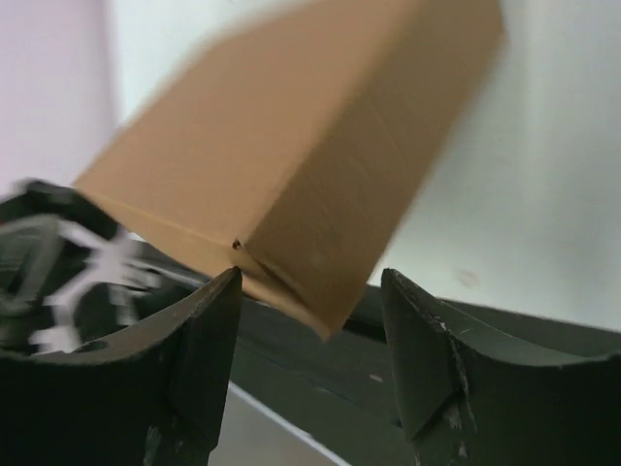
Question: What distance along the pointing axis separates the jaws from the paper box located at <320, 146>, in cm?
Answer: I'd say 2.3 centimeters.

Question: Verify: TCP axis passes within 2 centimeters of the paper box located at <320, 146>. (Y/N)
Answer: N

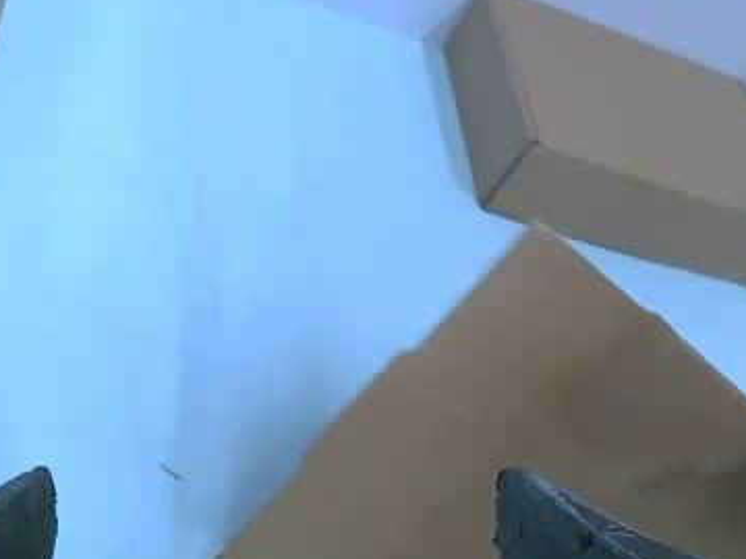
Question: What distance along the pointing axis separates the jaws from the paper box located at <585, 452>, in cm?
Answer: I'd say 8.8 centimeters.

